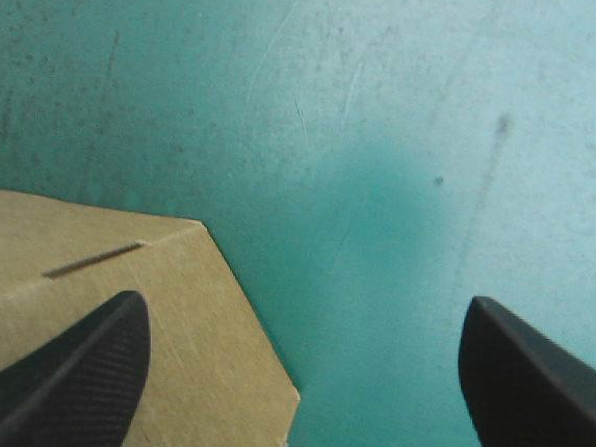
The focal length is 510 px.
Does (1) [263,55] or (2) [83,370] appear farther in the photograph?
(1) [263,55]

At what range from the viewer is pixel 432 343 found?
0.255 m

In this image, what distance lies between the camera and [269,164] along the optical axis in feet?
0.830

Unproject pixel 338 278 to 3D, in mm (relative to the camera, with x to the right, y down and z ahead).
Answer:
(20, 27, 257)

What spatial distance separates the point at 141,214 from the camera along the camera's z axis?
263 mm

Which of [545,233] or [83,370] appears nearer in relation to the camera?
[83,370]

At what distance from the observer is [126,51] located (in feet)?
0.834

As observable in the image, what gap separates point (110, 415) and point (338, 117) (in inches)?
6.90

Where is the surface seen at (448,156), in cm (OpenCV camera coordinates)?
(7.1, -3.2, 24.0)

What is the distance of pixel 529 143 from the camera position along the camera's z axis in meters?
0.234

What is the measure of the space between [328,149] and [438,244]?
2.76 inches

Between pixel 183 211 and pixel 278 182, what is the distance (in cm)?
5.2

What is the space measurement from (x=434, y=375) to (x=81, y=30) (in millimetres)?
245

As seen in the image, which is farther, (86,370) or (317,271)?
(317,271)

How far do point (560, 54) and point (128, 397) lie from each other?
22.1cm

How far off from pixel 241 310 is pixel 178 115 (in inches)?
3.99

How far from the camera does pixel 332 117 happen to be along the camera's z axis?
245 millimetres

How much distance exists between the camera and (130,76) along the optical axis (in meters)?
0.256

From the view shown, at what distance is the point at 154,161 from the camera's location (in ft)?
0.856

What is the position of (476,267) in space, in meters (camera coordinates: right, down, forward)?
(0.085, 0.021, 0.246)

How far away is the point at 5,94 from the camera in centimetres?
26.6
